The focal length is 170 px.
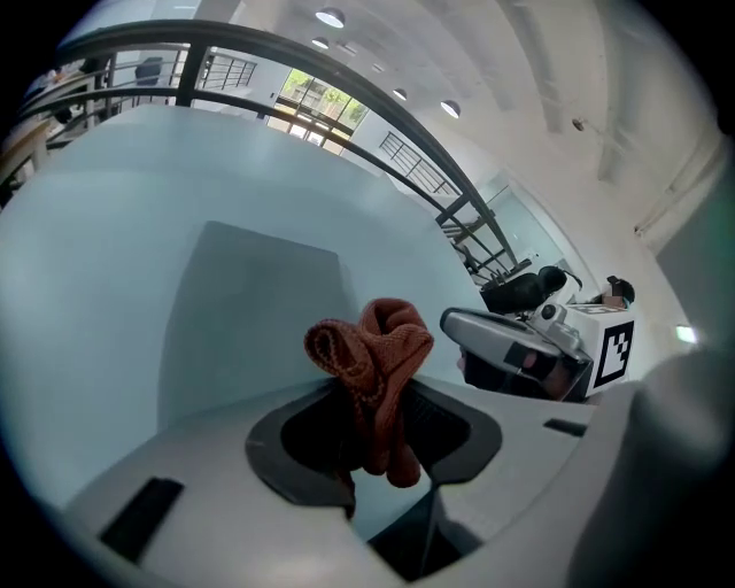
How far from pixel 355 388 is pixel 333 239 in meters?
0.217

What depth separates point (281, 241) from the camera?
0.611 feet

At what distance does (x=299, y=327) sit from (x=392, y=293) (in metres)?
0.154

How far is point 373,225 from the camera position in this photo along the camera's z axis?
35.5cm

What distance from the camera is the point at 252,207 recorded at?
186mm

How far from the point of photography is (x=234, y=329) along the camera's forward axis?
11.2cm

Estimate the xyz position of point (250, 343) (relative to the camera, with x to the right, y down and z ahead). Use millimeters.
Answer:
(-90, 38, 115)

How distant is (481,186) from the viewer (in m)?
4.004

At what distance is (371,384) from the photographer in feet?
0.259

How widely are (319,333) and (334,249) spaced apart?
172 mm

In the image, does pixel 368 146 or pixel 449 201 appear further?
pixel 368 146

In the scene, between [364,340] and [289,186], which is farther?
[289,186]

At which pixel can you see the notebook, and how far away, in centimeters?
[248,309], 12.6 centimeters

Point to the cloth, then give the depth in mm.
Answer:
(374, 363), 82 mm

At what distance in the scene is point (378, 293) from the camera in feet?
0.796

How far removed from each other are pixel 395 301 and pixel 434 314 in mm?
232

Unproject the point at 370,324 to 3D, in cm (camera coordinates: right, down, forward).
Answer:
(0.0, 1.8, 9.9)

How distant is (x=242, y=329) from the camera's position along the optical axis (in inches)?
4.55
